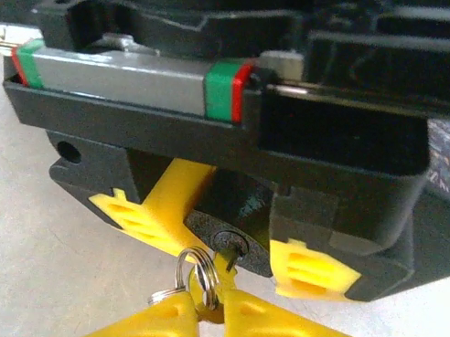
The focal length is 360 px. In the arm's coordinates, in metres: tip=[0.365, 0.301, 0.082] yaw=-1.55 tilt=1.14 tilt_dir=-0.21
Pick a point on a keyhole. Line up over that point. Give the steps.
Keyhole: at (233, 244)
Where the gripper would land: (210, 311)
Offset right in the image ≈ 0.003 m
Offset up in the image ≈ 0.016 m
Image right, in the arm's axes = (cos(yaw), sin(yaw)) = (cos(-1.55), sin(-1.55)) = (0.021, -1.000)
Image up, in the arm's axes = (-sin(yaw), cos(yaw)) = (1.000, 0.021)
Move = offset right × image right + offset up × image up = 0.003 × (0.021, -1.000) + 0.016 × (1.000, 0.021) = (0.016, -0.003) m
Target = tip + move = (0.365, 0.301) + (0.016, -0.003) = (0.381, 0.298) m
Distance to move = √(0.016² + (-0.003)²) = 0.016 m
Lined up before moving (within 0.02 m)? 0.016 < 0.02, so yes
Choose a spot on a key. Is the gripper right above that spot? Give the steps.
Key: at (228, 263)
Where the gripper would land: (210, 311)
Offset right in the image ≈ 0.004 m
Offset up in the image ≈ 0.013 m
Image right, in the arm's axes = (cos(yaw), sin(yaw)) = (cos(-1.55), sin(-1.55)) = (0.021, -1.000)
Image up, in the arm's axes = (-sin(yaw), cos(yaw)) = (1.000, 0.021)
Move = offset right × image right + offset up × image up = 0.004 × (0.021, -1.000) + 0.013 × (1.000, 0.021) = (0.013, -0.004) m
Target = tip + move = (0.365, 0.301) + (0.013, -0.004) = (0.378, 0.297) m
Distance to move = √(0.013² + (-0.004)²) = 0.014 m
Lined up (within 0.02 m)? 0.014 < 0.02, so yes
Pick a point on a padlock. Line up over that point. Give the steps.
Padlock: at (236, 214)
Where the gripper would land: (210, 311)
Offset right in the image ≈ 0.001 m
Offset up in the image ≈ 0.022 m
Image right, in the arm's axes = (cos(yaw), sin(yaw)) = (cos(-1.55), sin(-1.55)) = (0.021, -1.000)
Image up, in the arm's axes = (-sin(yaw), cos(yaw)) = (1.000, 0.021)
Move = offset right × image right + offset up × image up = 0.001 × (0.021, -1.000) + 0.022 × (1.000, 0.021) = (0.022, -0.001) m
Target = tip + move = (0.365, 0.301) + (0.022, -0.001) = (0.387, 0.300) m
Distance to move = √(0.022² + (-0.001)²) = 0.022 m
Lined up before moving (within 0.02 m)? 0.022 ≥ 0.02, so no
